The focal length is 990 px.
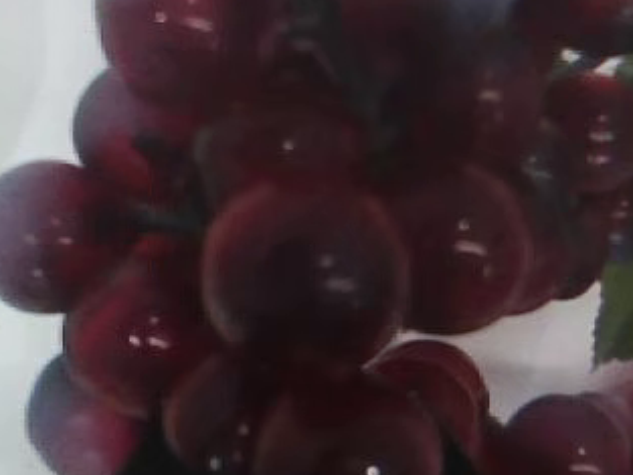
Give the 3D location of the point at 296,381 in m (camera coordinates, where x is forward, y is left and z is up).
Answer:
(0.093, 0.002, -0.013)

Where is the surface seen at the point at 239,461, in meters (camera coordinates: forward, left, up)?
(0.092, 0.007, -0.021)

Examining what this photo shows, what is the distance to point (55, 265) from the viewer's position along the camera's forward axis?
111 mm

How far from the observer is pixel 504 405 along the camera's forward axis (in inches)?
8.24

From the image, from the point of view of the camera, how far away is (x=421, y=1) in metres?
0.097

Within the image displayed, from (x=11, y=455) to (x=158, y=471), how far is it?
12.2 cm

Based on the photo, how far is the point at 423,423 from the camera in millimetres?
94

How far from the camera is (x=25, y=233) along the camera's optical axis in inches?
4.37

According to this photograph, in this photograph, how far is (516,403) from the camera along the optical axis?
210 millimetres

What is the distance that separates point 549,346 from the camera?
209 millimetres

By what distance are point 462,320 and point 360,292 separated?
0.058 ft

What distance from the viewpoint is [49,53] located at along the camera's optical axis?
0.202m

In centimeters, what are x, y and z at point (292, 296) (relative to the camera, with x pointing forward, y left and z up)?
(8.7, 0.2, -0.5)

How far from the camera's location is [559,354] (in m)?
0.209

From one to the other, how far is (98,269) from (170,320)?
0.047 ft
